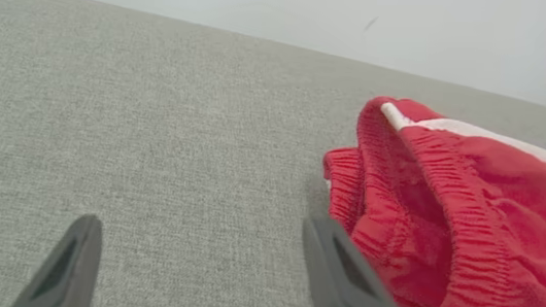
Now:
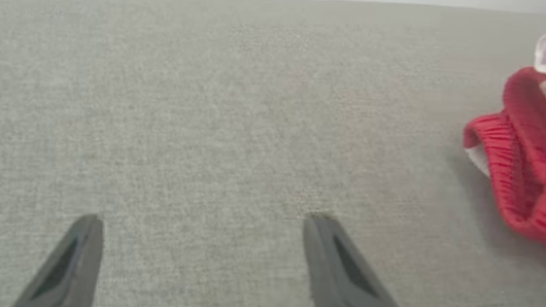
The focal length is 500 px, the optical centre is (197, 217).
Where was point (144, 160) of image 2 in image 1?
[289, 195]
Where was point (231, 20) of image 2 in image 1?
[353, 84]
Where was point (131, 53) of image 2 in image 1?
[272, 98]
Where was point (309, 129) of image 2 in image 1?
hidden
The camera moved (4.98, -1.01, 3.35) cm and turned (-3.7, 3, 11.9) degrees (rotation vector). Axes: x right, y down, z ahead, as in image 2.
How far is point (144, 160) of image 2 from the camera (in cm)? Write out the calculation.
Same point in image 1: (289, 195)
Lens distortion: small
Without the rotation = (289, 195) rotated by (3.7, -3, -11.9) degrees = (253, 147)
Shift in x = 253 - 144 = 109 px
Pixels from centre = 253 - 197 = 56 px
Depth = (focal length * move right - pixels from centre * move ahead) / shift = (500 * 4.98 - 56 * 3.35) / 109 = (2490 - 187.6) / 109 = 2302.4 / 109 = 21.1 cm
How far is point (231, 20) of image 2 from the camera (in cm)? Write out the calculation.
Same point in image 1: (353, 84)
Lens distortion: small
Without the rotation = (353, 84) rotated by (3.7, -3, -11.9) degrees = (294, 24)
Shift in x = 294 - 231 = 63 px
Pixels from centre = 294 - 197 = 97 px
Depth = (focal length * move right - pixels from centre * move ahead) / shift = (500 * 4.98 - 97 * 3.35) / 63 = (2490 - 324.95) / 63 = 2165.05 / 63 = 34.4 cm
